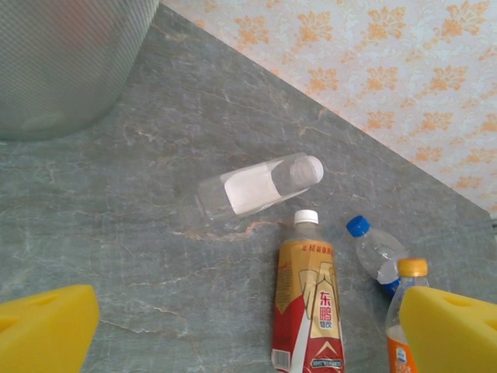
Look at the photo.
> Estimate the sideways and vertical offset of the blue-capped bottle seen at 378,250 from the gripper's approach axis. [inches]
right 7.3 in; down 7.8 in
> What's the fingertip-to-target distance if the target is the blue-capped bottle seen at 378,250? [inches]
15.5 in
